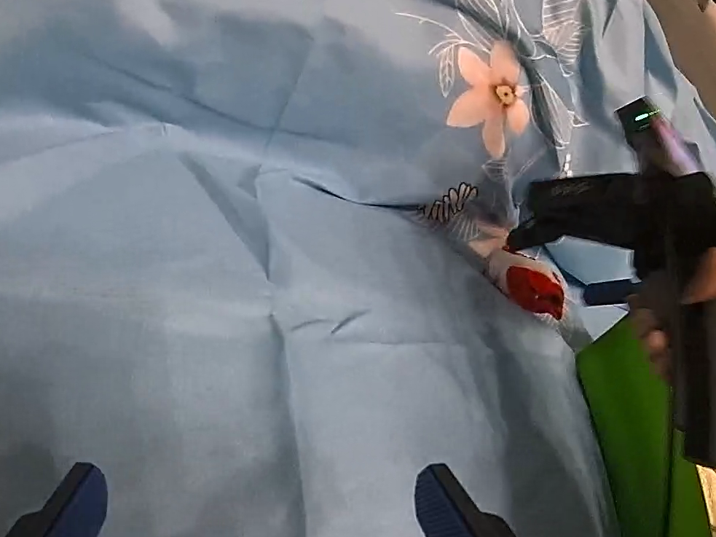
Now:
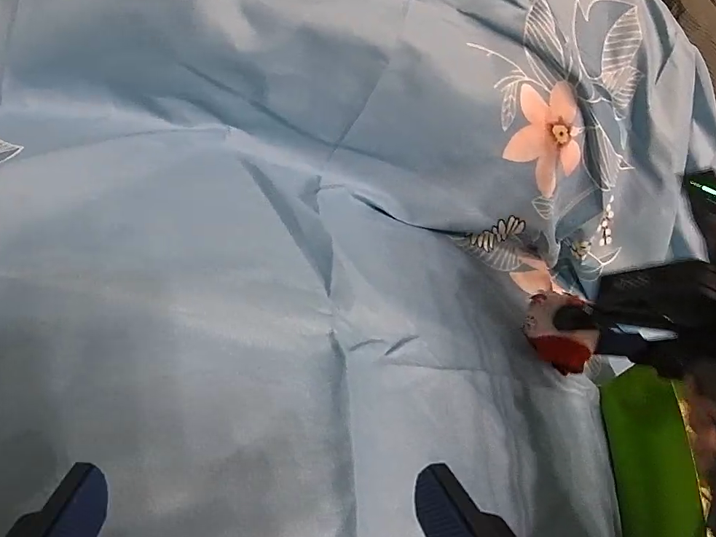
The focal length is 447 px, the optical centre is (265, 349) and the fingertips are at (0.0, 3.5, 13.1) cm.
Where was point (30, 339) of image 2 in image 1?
out of view
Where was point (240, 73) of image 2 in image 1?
[168, 70]
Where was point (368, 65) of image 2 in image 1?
[295, 45]
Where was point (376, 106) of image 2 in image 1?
[307, 85]
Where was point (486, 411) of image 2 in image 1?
[450, 383]
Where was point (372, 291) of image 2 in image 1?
[316, 271]
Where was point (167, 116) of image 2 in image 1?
[103, 120]
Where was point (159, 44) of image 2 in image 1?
[87, 49]
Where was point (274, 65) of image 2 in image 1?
[200, 56]
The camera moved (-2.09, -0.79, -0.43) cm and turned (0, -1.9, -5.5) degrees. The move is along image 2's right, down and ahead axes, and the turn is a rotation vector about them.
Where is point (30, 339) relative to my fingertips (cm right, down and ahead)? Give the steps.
Same point in image 1: out of view, so can't triangulate
Depth ≈ 17.1 cm
Right of the camera ≈ -9.9 cm
Down from the camera ≈ -0.4 cm
Offset = (right, down, depth) − fingertips = (-9.9, -0.4, 17.1) − (0.0, 3.5, 13.1) = (-9.9, -3.9, 4.0) cm
Between the fingers? no
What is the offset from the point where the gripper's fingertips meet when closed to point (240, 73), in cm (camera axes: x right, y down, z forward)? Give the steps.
Same point in image 1: (168, 70)
Lens distortion: too large to triangulate
Depth ≈ 25.6 cm
Right of the camera ≈ -1.7 cm
Down from the camera ≈ -18.3 cm
Offset = (right, down, depth) − fingertips = (-1.7, -18.3, 25.6) − (0.0, 3.5, 13.1) = (-1.7, -21.8, 12.5) cm
Between the fingers? no
